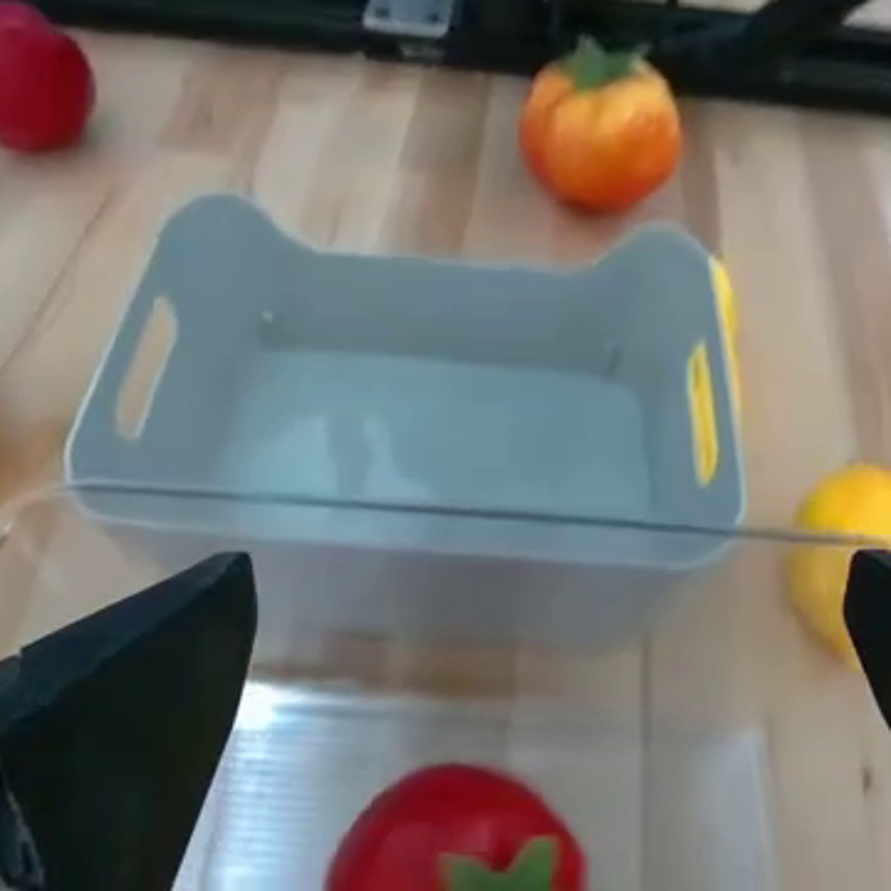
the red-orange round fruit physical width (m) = 0.080
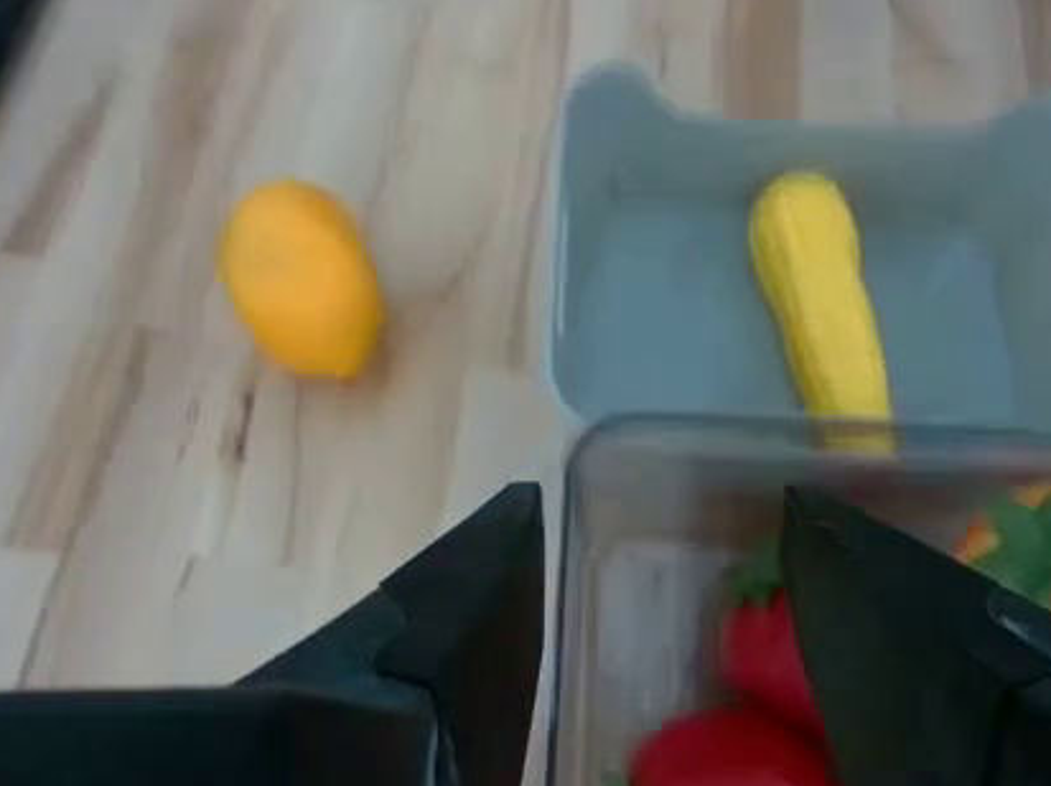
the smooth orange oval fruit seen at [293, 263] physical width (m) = 0.048
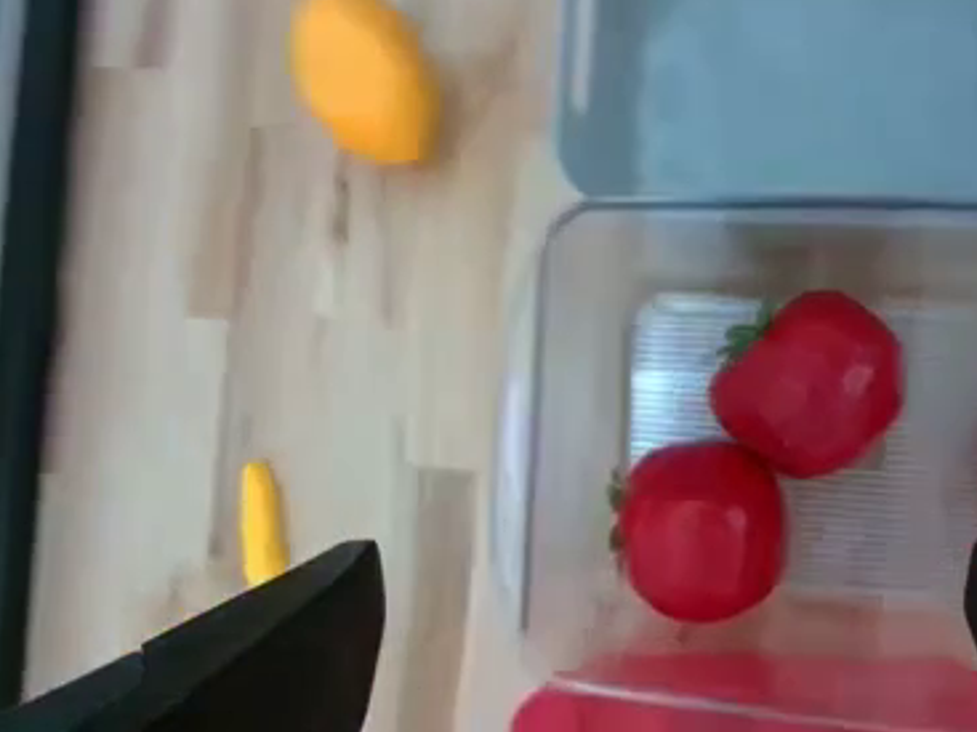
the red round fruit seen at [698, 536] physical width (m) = 0.060
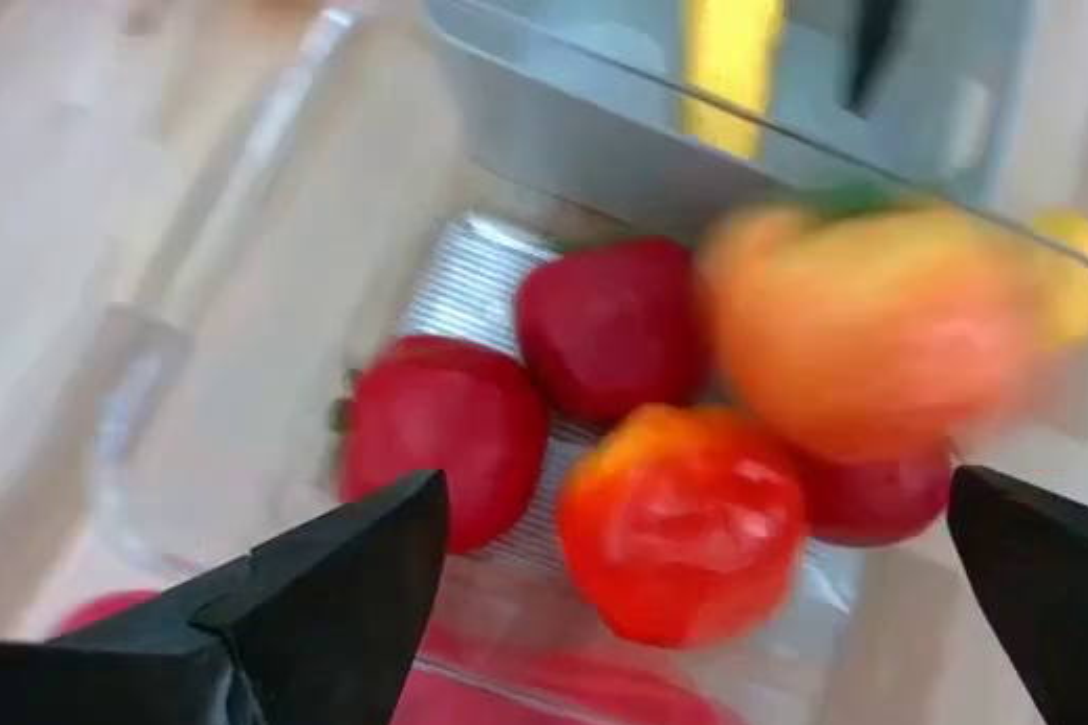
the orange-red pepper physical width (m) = 0.070
